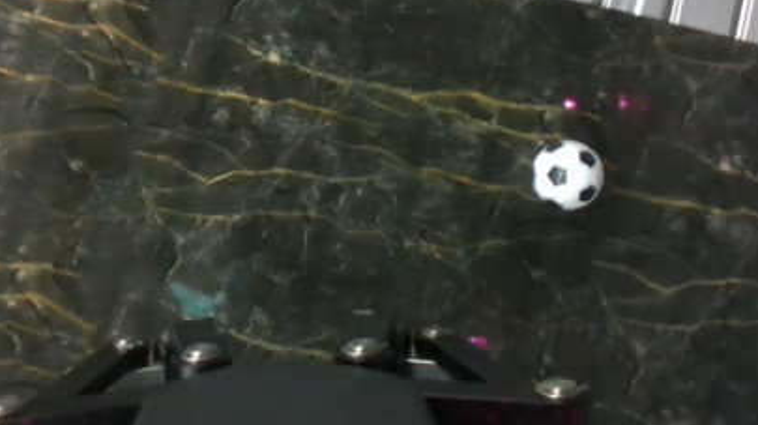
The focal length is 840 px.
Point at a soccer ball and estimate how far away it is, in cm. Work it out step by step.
Position in the image: (568, 167)
Endpoints: (534, 175), (603, 175)
Size in pixels = 603 - 534 = 69 px
Real size ≈ 3.4 cm
Depth = focal length · real size / size in pixels = 840 · 3.4 / 69 = 41.4 cm
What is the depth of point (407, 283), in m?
0.457
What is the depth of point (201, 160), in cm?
45.7
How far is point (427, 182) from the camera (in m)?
0.462
